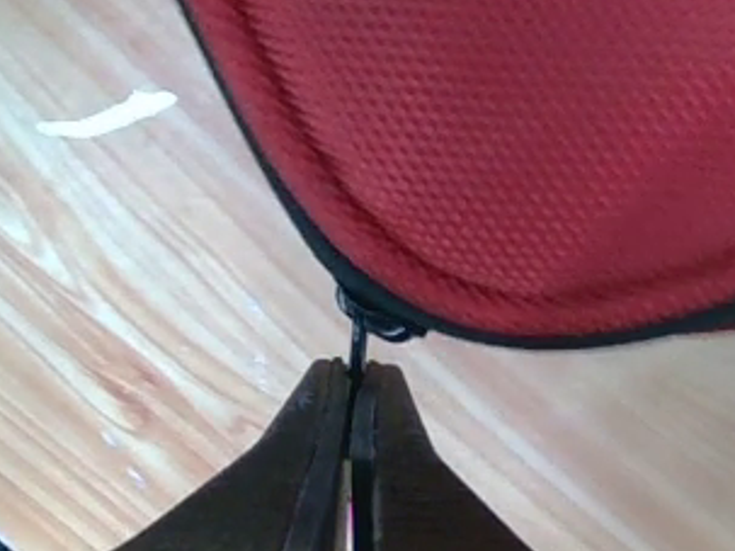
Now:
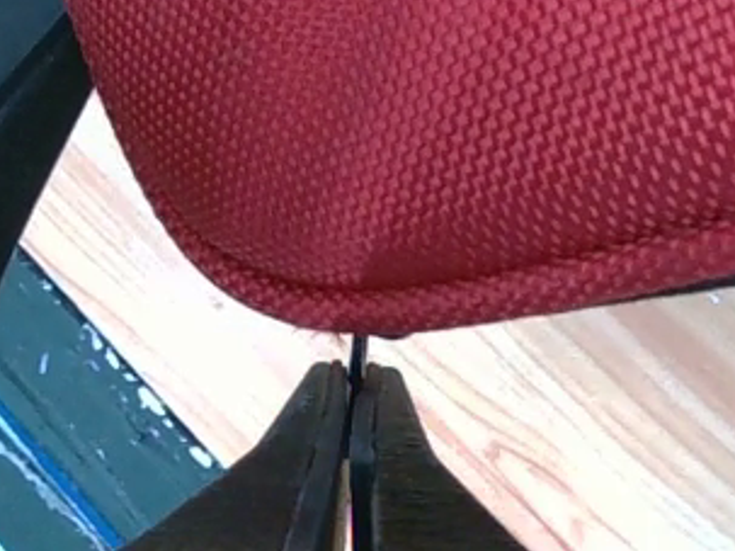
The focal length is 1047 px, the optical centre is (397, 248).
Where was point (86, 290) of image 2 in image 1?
out of view
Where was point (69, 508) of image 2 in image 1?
out of view
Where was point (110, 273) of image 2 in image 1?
out of view
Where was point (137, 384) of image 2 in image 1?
out of view
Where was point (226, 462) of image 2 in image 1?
out of view
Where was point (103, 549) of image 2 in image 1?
out of view
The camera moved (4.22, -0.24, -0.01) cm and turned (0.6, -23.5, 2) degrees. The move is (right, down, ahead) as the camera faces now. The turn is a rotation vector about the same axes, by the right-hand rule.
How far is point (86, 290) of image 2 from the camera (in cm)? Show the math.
Same point in image 1: out of view, so can't triangulate
Depth ~ 31.0 cm
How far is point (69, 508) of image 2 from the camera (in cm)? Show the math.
Same point in image 1: out of view, so can't triangulate
Depth ~ 34.6 cm
